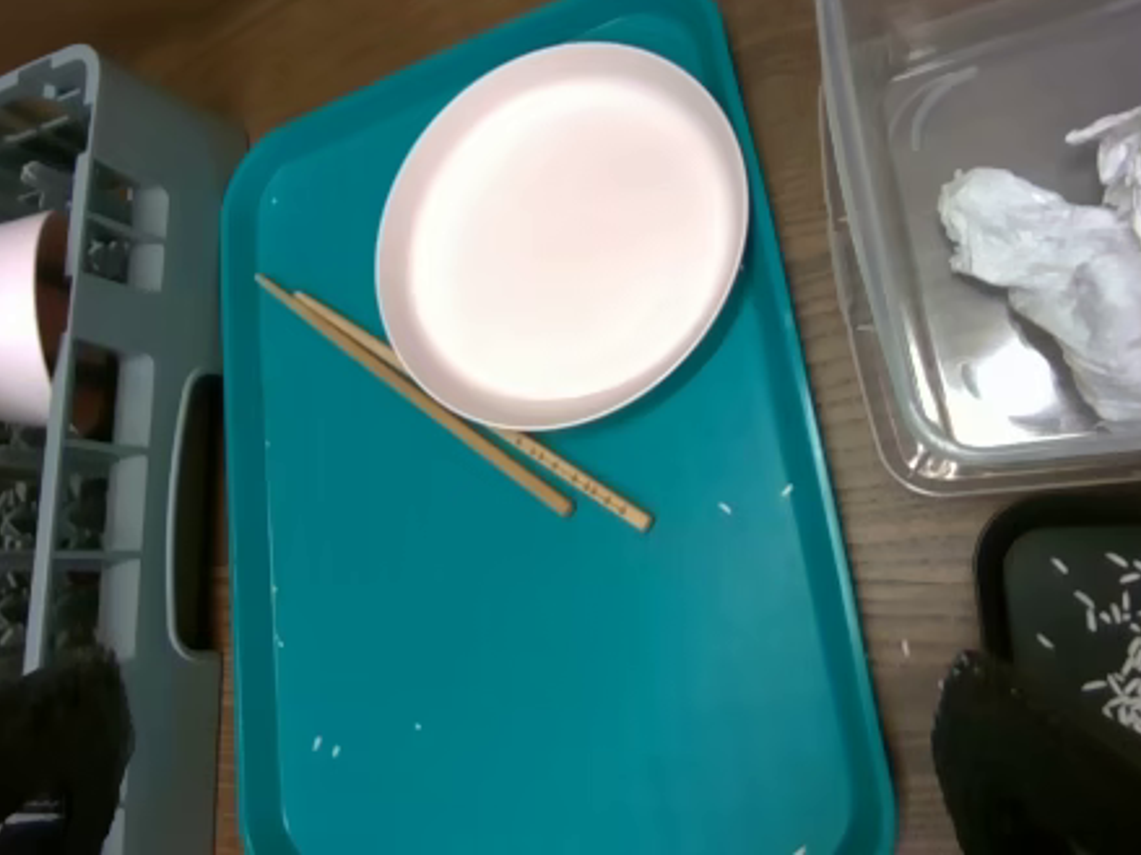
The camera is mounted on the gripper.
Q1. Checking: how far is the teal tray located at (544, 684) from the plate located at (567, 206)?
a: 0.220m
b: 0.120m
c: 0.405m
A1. a

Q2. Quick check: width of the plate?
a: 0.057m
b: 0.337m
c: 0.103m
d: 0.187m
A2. d

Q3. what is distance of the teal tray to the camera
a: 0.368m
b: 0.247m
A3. a

